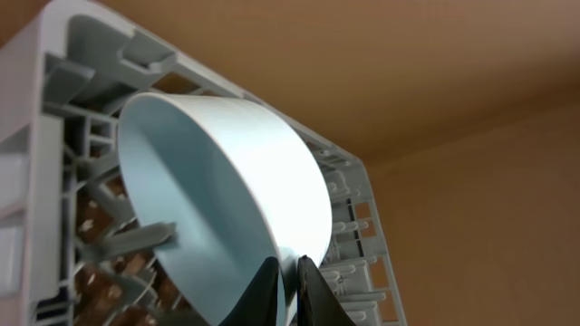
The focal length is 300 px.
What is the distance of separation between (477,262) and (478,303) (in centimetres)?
7.6

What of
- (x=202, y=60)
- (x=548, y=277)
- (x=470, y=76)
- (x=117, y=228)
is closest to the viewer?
(x=117, y=228)

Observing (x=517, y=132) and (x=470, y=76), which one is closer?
(x=470, y=76)

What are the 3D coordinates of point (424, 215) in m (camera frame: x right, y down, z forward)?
(0.290, 0.111, 0.618)

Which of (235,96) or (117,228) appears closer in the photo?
(117,228)

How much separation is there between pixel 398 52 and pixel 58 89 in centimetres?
27.8

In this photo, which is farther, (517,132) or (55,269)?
(517,132)

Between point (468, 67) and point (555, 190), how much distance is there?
363 millimetres

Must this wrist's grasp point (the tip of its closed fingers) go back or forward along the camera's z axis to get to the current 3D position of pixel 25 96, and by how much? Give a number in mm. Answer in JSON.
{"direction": "forward", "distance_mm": 19}

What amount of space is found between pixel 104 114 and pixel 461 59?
1.155 ft

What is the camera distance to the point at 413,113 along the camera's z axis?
444 mm

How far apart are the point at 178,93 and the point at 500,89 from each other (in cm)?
44.2

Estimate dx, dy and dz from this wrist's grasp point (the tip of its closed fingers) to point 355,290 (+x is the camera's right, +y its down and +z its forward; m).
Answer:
(0.114, 0.178, 0.392)

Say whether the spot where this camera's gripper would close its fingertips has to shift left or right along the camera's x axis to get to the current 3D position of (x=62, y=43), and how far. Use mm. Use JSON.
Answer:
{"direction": "left", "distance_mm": 98}

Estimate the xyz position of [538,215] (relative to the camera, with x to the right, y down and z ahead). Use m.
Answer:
(0.457, 0.097, 0.528)

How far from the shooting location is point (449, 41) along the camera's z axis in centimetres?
28.1

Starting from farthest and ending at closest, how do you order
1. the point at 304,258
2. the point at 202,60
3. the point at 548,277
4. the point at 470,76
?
the point at 548,277
the point at 470,76
the point at 202,60
the point at 304,258

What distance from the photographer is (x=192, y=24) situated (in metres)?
0.205

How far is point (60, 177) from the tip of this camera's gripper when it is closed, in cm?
9.3

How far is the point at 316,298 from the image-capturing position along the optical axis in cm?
6.5

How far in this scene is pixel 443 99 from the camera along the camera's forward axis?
0.415 meters

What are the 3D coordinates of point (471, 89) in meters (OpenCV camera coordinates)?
(0.254, -0.101, 0.400)

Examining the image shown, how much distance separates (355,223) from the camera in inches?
19.87

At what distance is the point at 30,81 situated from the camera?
0.379ft

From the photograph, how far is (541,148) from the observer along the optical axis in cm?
53.7

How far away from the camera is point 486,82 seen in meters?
0.390

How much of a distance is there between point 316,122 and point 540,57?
0.916ft
